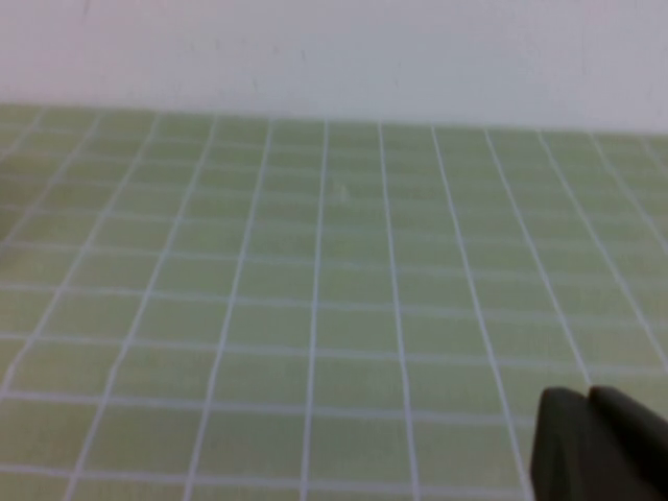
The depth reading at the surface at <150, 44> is 21.4 inches.
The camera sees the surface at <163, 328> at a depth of 14.2 inches.
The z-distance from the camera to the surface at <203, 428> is 12.2 inches.
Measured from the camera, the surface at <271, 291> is 15.4 inches away.
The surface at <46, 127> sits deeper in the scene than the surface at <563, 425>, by 16.6 inches.
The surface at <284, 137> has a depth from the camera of 21.7 inches.
